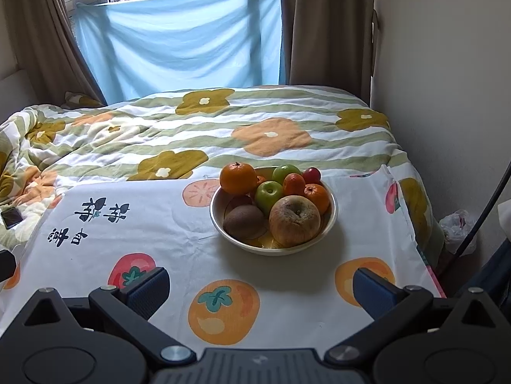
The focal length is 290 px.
For a two-finger grasp, how wide is the pale brown apple at x=294, y=216? -> 7.0 centimeters
How much distance separates the camera from the small red fruit at x=294, y=183? -> 42.3 centimeters
